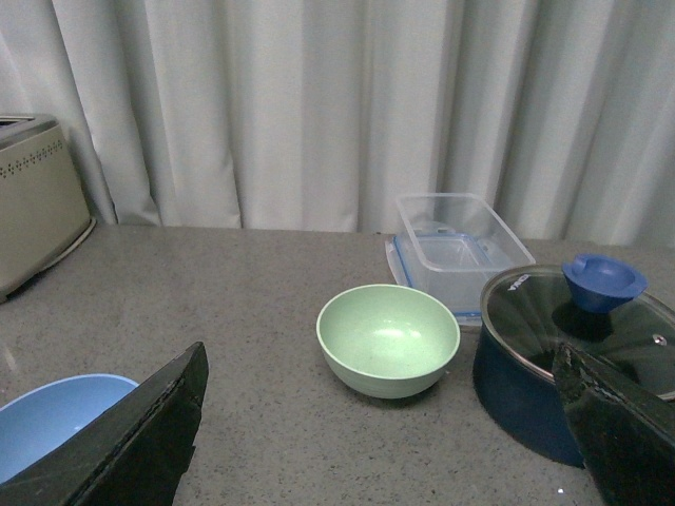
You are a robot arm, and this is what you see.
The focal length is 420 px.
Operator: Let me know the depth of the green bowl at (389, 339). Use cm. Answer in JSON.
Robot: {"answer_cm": 44.8}
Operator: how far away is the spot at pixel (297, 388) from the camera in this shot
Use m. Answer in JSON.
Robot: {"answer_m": 0.403}
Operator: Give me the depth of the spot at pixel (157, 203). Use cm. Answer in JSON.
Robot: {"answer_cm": 69.3}
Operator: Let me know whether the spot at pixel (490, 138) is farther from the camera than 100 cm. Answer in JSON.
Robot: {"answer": false}
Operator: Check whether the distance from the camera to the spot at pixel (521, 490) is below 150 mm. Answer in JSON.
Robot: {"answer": false}
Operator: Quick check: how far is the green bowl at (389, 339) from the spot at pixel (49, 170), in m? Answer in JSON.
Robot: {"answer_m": 0.523}
